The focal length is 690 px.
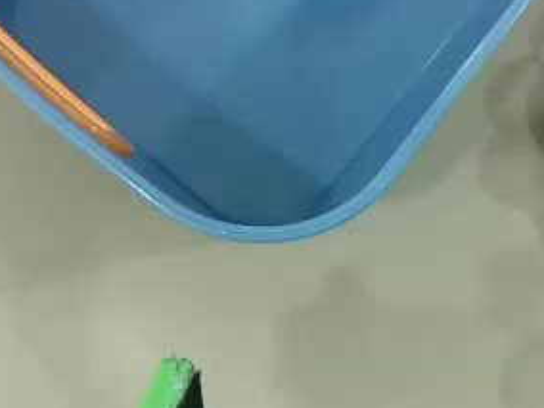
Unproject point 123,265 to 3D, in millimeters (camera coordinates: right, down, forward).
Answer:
(-54, 22, 249)

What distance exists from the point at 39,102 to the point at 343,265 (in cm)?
12.9

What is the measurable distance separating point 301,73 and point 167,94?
0.163 ft

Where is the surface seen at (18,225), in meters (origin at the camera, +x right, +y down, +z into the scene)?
(-0.095, 0.008, 0.250)

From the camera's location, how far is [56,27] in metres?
0.254

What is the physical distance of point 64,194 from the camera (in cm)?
25.2

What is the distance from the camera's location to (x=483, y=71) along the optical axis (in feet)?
0.855

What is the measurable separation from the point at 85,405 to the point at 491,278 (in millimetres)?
158

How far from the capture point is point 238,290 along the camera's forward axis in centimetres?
24.9

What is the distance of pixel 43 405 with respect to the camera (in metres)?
0.242

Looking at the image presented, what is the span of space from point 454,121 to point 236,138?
8.3 centimetres

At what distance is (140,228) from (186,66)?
0.201 feet

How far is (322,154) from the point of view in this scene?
0.249 meters

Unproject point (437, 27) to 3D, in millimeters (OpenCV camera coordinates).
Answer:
(62, -67, 255)

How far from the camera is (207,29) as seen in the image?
254mm

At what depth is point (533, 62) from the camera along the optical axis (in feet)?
0.860

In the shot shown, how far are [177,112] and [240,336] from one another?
8.3 cm

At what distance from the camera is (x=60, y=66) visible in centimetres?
25.2
